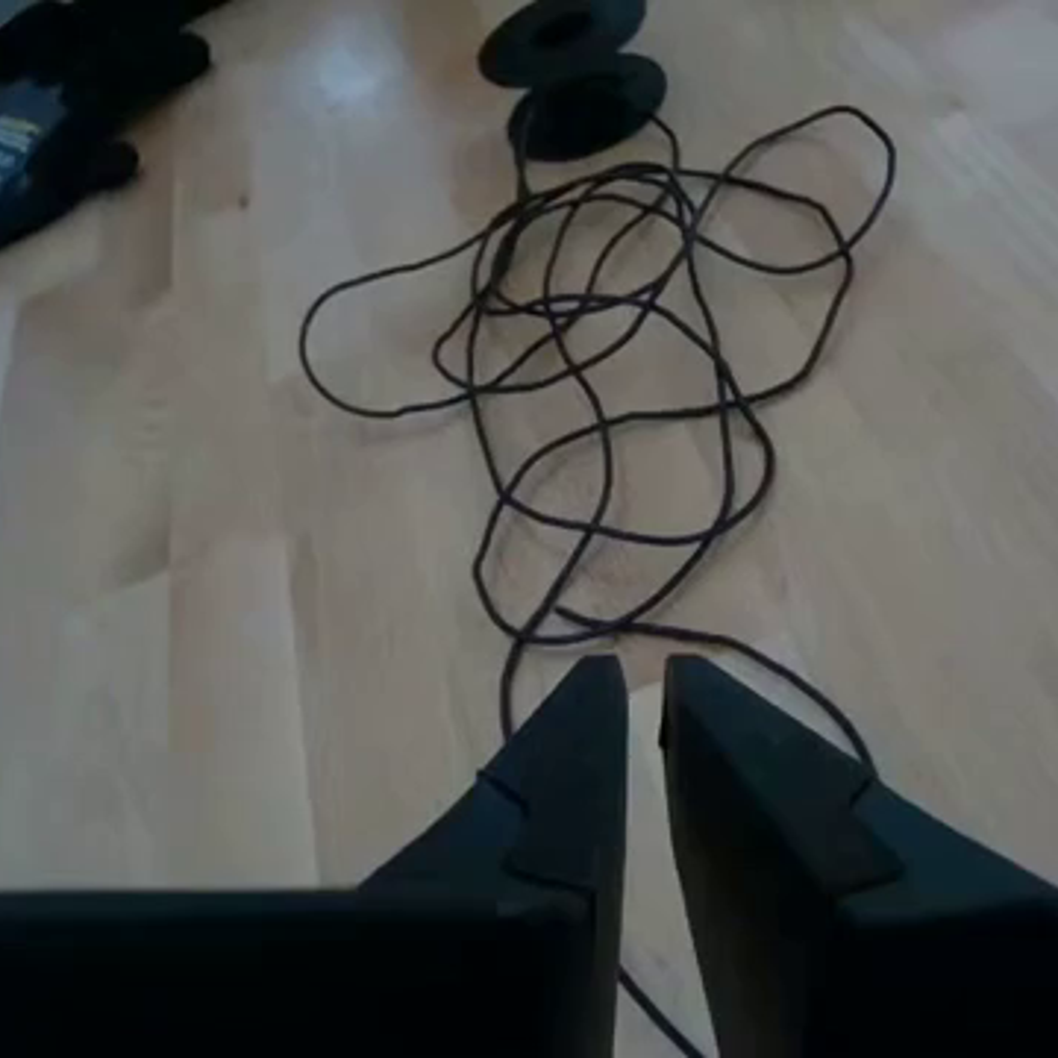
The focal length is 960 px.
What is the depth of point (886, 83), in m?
0.338
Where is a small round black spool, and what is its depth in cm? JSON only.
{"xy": [586, 113], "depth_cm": 37.4}
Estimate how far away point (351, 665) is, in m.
0.269
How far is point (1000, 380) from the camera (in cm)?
25.3
